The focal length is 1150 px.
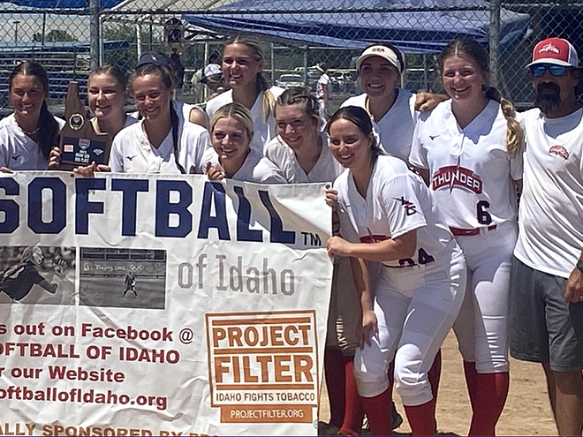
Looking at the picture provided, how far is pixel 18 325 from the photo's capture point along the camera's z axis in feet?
16.1

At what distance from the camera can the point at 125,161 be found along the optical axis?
5058 mm

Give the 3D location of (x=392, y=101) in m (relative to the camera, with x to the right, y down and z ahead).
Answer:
(0.45, -0.52, 5.23)

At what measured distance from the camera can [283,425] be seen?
4.76 m

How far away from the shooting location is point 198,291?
4840mm

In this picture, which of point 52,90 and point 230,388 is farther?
point 52,90

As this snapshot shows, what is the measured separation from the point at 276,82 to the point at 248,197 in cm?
913

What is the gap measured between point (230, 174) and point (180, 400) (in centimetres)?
98

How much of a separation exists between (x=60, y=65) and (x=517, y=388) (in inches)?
299

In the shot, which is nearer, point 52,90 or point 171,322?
point 171,322

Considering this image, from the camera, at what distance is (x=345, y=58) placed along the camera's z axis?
15561mm

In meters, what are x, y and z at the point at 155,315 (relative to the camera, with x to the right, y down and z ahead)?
(-0.58, 0.41, 4.85)

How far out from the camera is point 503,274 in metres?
4.89

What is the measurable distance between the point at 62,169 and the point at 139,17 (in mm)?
4955

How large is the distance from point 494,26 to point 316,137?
12.2ft

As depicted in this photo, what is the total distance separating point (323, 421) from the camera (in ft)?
18.9

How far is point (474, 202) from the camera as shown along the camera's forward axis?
4.86 metres

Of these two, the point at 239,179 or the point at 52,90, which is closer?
the point at 239,179

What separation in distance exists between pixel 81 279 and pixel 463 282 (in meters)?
1.60

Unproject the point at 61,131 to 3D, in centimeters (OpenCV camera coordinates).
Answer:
(-105, -40, 522)

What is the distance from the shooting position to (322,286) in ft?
15.7
